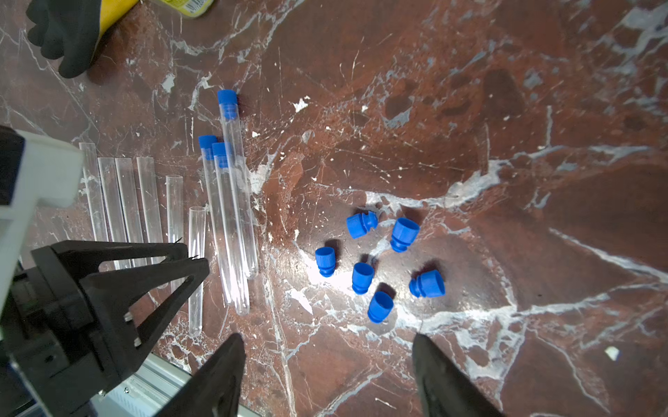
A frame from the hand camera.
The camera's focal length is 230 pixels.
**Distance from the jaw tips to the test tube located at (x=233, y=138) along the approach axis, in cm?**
Around 14.9 cm forward.

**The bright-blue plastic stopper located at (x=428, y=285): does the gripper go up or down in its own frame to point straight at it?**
To aim directly at the bright-blue plastic stopper located at (x=428, y=285), the end effector must shift, in its own frame, down.

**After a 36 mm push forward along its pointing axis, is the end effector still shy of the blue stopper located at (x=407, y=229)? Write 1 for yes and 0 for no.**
1

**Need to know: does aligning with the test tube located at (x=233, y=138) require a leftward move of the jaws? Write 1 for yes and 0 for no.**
1

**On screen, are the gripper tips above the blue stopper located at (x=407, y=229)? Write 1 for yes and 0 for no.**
0.

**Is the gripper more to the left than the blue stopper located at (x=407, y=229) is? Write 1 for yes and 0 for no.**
1

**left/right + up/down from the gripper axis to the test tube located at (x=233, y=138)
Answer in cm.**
The sideways and vertical offset from the gripper's axis to the test tube located at (x=233, y=138) is 8.4 cm left and 4.8 cm up.

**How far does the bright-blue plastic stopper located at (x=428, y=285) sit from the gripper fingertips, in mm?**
The bright-blue plastic stopper located at (x=428, y=285) is 89 mm away.

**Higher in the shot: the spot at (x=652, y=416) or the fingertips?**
In the shot, the fingertips appear higher than the spot at (x=652, y=416).

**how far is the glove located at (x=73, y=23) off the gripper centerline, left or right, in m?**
That's 0.270 m left.

